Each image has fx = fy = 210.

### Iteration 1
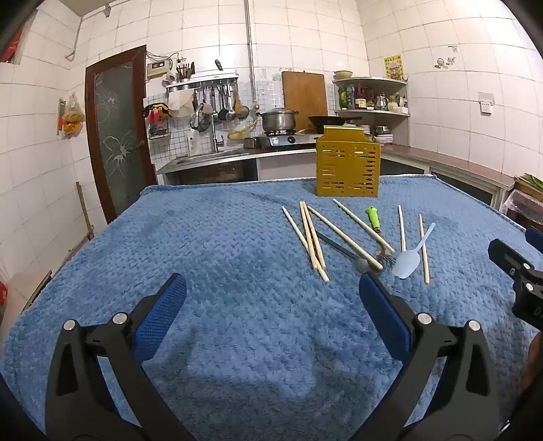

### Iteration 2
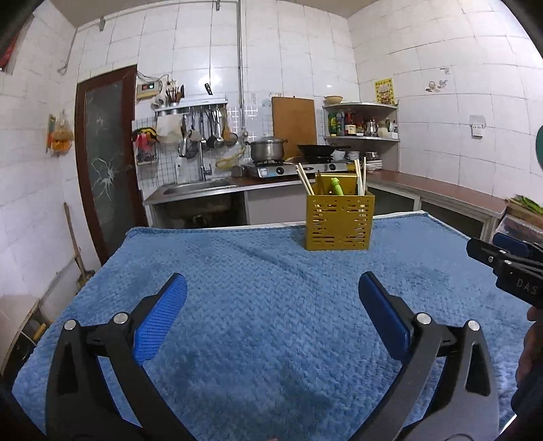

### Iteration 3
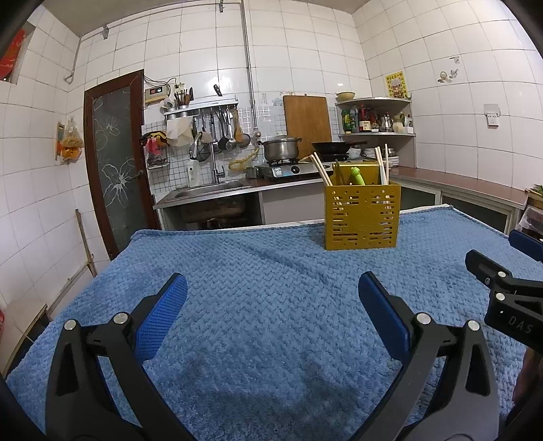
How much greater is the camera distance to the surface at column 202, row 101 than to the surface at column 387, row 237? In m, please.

Estimated 1.05 meters.

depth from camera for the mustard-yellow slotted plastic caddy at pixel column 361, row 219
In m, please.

About 0.37 meters.

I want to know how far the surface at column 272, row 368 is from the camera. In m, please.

Close to 0.17 meters.

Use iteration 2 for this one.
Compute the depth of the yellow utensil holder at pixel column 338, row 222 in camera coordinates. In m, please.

The depth is 0.44 meters.

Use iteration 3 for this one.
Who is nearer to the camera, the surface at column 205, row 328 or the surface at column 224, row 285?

Should be the surface at column 205, row 328.

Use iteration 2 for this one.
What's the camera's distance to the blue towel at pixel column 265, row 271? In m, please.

Its depth is about 0.39 meters.

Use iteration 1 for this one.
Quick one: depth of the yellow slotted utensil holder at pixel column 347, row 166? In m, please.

It's roughly 0.43 meters from the lens.

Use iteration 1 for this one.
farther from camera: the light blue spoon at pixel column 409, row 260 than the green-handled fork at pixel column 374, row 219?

no

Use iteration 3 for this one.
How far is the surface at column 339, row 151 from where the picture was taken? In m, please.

1.44 meters.

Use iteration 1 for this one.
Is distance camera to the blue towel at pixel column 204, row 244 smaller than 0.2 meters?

no

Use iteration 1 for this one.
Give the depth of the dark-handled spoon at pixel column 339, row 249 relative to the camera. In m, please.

0.27 meters.

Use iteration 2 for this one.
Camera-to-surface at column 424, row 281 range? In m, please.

Depth: 0.31 meters.

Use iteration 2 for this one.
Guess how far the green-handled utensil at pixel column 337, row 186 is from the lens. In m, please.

Somewhere near 0.46 meters.

